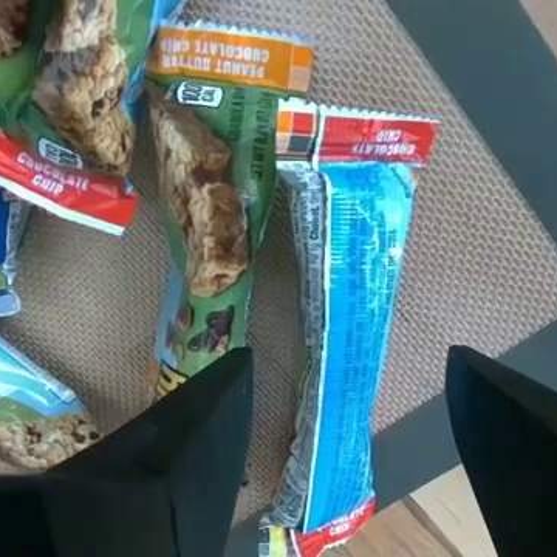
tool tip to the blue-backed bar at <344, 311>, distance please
15 mm

